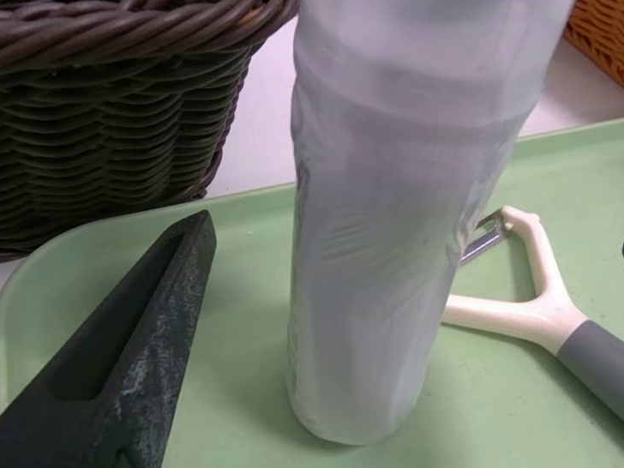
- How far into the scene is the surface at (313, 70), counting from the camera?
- 0.083 meters.
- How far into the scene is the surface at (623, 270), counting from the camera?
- 0.207 meters.
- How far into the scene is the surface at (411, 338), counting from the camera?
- 0.120 meters.
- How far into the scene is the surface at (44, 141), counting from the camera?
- 0.151 meters.
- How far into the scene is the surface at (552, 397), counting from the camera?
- 0.167 meters.
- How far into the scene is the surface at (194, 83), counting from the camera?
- 0.150 meters.
